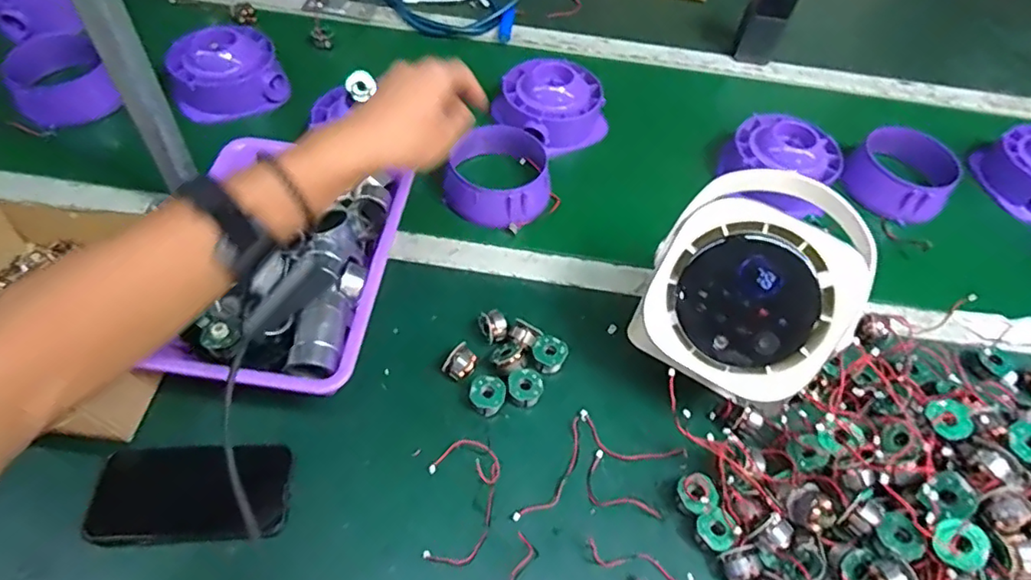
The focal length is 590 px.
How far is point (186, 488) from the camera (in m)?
0.456
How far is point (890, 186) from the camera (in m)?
0.703
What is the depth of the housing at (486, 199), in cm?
69.1
